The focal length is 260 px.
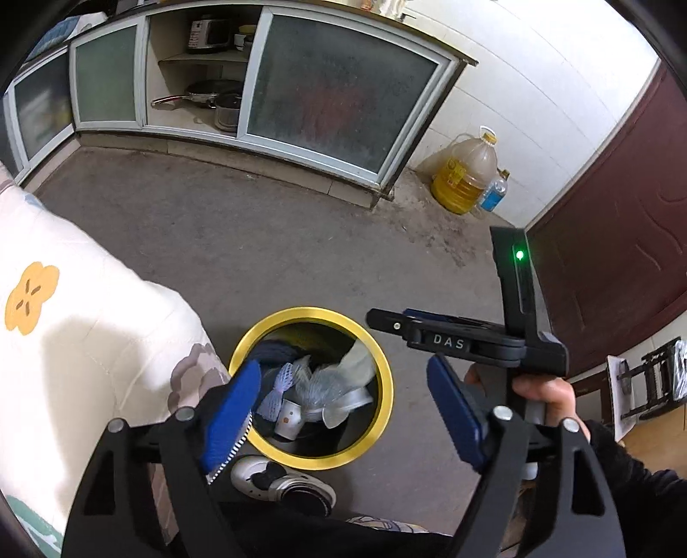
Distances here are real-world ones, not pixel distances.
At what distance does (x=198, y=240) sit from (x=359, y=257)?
559 mm

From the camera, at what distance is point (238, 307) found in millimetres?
699

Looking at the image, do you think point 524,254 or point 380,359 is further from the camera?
point 380,359

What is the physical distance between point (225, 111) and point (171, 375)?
42.29 inches

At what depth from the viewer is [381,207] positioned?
1.119m

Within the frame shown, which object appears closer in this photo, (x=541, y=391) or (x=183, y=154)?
(x=541, y=391)

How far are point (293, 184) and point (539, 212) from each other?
1646 millimetres

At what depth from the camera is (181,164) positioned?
89.8 centimetres

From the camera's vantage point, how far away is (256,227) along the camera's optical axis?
0.855 metres

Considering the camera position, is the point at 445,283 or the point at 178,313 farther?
the point at 445,283

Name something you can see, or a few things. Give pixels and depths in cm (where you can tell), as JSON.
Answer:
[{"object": "crumpled white tissue", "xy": [359, 361], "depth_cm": 48.0}, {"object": "grey floor", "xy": [258, 241], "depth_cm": 82.8}, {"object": "yellow-rimmed bin", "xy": [389, 386], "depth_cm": 43.2}, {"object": "cloth-covered table", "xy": [86, 326]}, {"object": "oil jug", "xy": [466, 176], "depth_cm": 115.3}, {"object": "small paper cup", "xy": [289, 423], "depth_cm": 51.3}]

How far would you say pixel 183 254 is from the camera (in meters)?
0.715

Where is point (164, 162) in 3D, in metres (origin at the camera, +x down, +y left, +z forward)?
(-0.579, 0.799, 0.873)

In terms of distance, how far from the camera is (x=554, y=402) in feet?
0.444

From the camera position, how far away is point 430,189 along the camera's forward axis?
4.484 ft

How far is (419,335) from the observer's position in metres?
0.174

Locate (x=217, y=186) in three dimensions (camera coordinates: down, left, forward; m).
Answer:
(-0.411, 0.493, 0.890)

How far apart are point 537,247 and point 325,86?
1614mm
